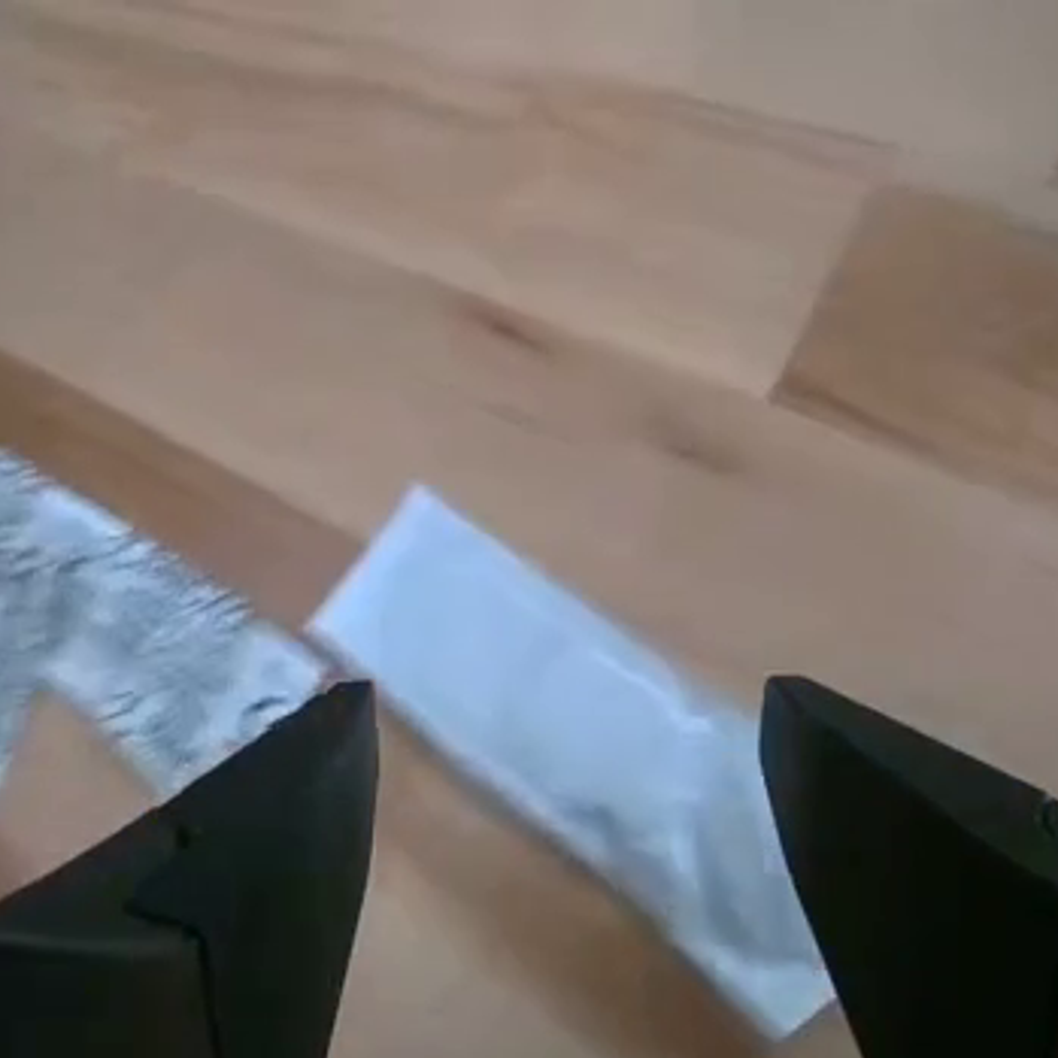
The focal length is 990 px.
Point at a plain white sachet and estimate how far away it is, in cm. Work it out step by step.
Location: (550, 707)
Endpoints: (547, 829), (678, 678)
Span in pixels = sqrt((678 - 547)**2 + (829 - 678)**2) = 200 px
Actual span ~ 2.7 cm
Depth = focal length * actual span / span in pixels = 990 * 2.7 / 200 = 13.4 cm
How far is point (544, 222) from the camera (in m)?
0.161
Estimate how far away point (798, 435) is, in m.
0.138
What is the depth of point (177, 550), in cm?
16.6
